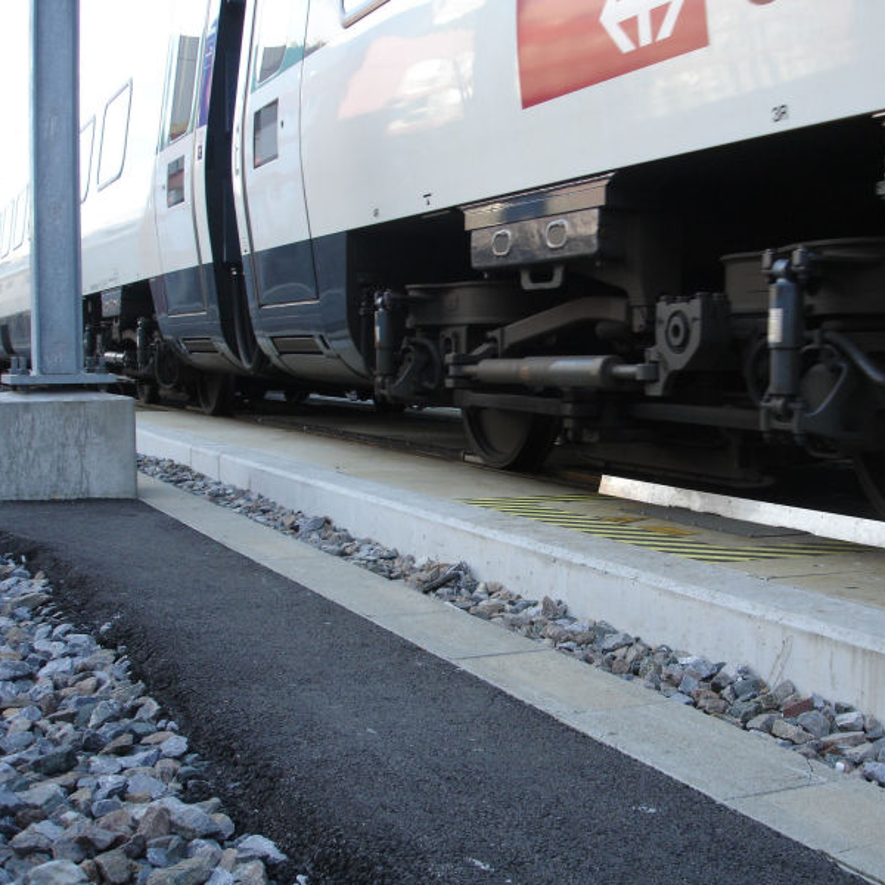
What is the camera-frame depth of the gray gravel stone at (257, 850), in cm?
211.3
